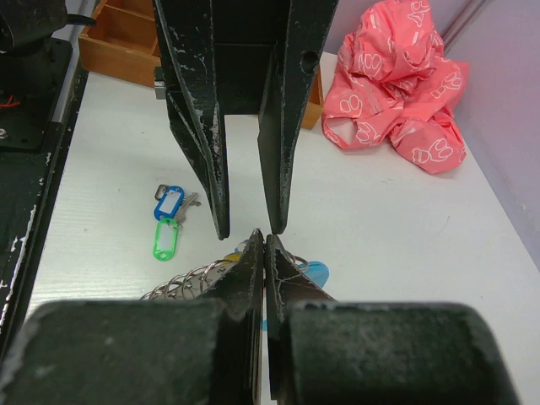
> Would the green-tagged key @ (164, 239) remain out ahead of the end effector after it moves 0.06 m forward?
yes
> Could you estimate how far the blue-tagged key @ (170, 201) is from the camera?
0.372 m
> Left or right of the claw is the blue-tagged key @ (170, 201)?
left
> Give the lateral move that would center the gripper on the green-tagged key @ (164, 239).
left by 0.110 m
